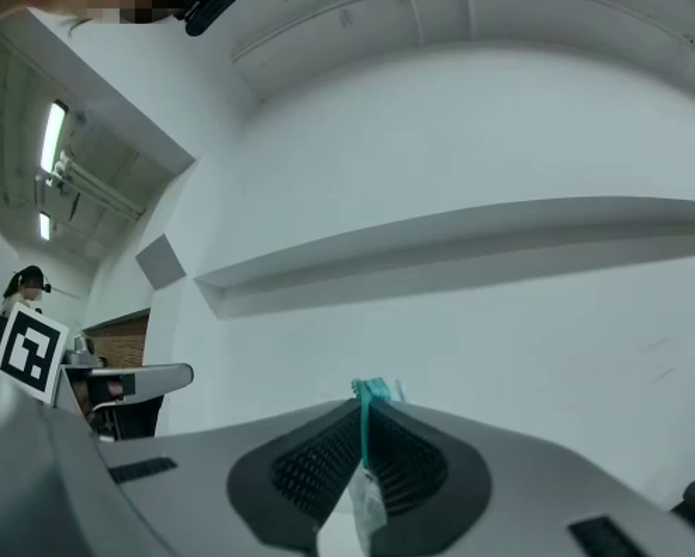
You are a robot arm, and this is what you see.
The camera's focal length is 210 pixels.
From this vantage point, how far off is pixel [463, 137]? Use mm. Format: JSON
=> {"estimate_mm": 576}
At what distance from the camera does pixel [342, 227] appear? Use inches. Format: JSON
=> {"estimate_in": 23.8}
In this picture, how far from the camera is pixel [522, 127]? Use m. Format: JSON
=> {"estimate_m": 0.508}
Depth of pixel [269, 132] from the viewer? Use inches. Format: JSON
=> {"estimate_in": 45.1}
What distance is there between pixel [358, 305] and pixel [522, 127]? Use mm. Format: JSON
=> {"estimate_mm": 843}
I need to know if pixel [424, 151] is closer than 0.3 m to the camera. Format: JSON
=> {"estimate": false}
